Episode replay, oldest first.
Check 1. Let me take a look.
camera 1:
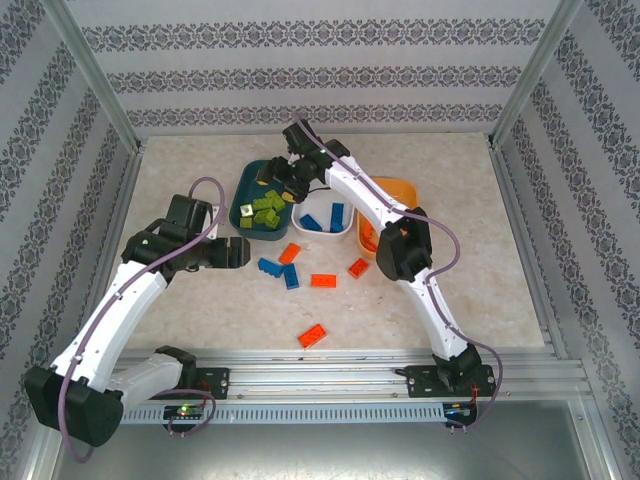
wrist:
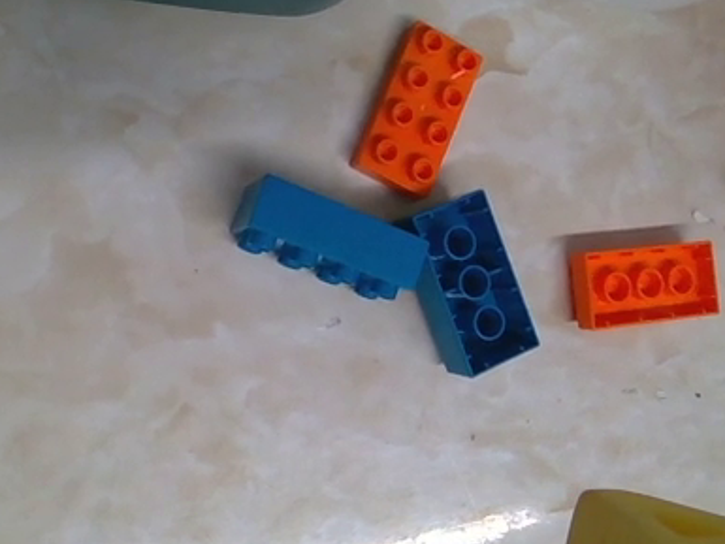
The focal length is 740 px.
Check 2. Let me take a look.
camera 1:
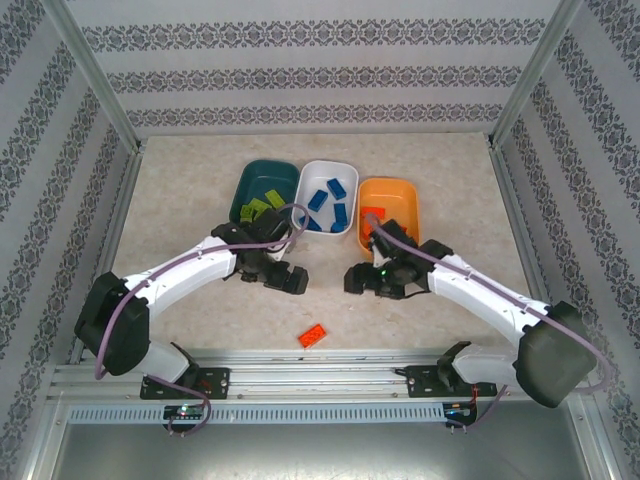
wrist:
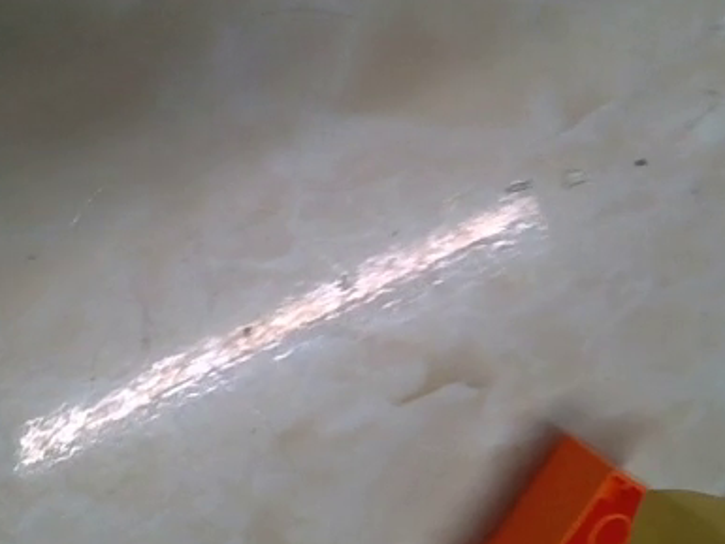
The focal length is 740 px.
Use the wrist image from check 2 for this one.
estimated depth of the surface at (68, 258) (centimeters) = 15.4
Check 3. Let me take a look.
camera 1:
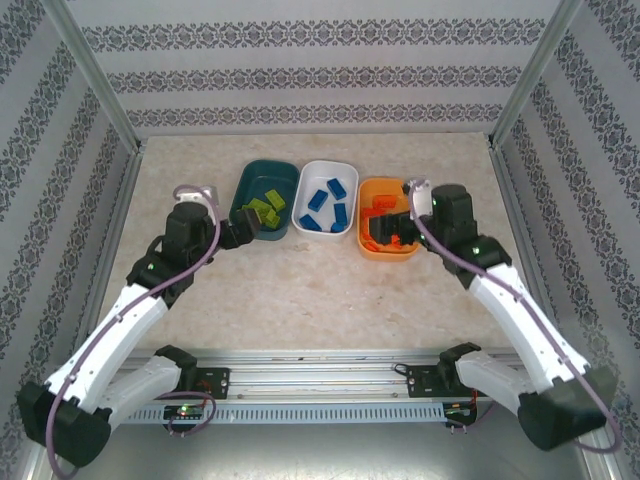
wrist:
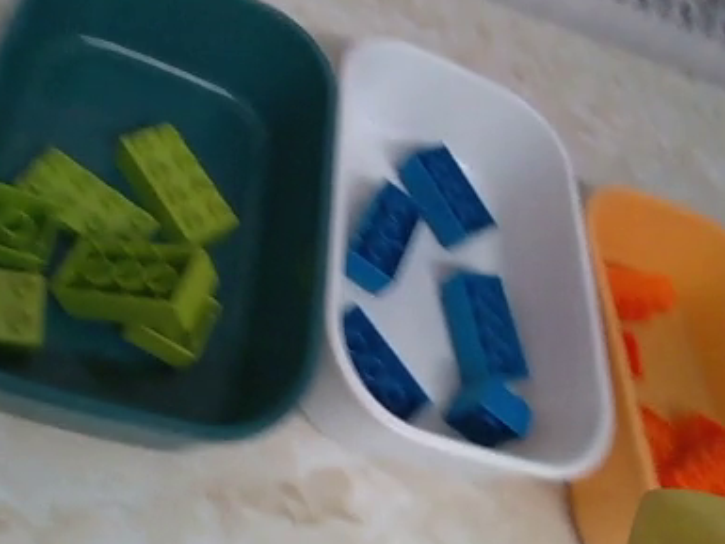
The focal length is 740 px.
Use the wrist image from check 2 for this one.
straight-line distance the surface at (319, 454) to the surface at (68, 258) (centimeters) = 8.1
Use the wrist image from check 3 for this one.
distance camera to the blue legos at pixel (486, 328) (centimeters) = 43.0
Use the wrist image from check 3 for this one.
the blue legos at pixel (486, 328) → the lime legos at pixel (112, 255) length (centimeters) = 21.3
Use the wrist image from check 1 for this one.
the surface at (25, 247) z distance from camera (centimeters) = 24.5
